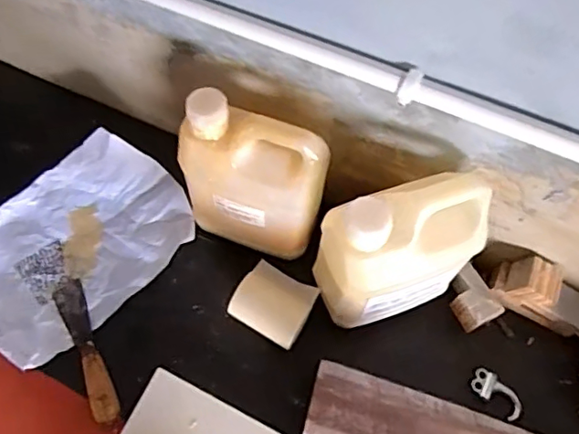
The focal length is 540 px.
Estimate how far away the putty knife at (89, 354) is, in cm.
60.3
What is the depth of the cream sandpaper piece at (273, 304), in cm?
61.9
